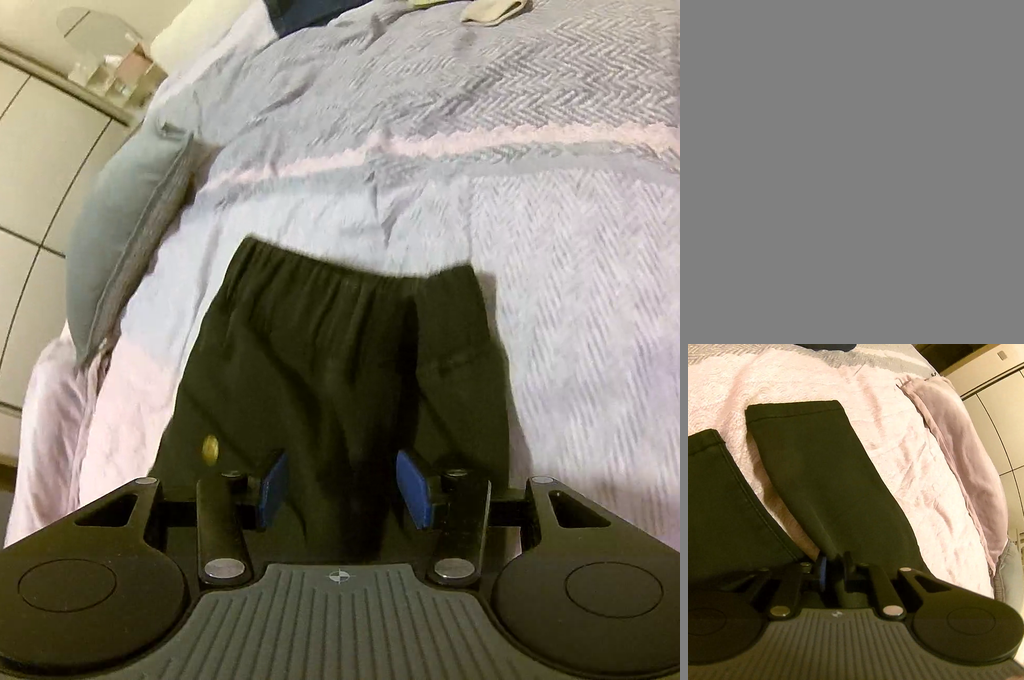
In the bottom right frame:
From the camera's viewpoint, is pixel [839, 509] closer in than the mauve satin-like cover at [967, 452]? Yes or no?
Yes.

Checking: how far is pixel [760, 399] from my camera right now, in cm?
15.3 centimeters or so.

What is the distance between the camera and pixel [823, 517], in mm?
Close to 163 millimeters.

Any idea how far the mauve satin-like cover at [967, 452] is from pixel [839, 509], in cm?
Straight line: 45.4 centimeters.

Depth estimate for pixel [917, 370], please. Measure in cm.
Estimated at 45.6 centimeters.

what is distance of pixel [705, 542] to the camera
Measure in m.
It's 0.099 meters away.

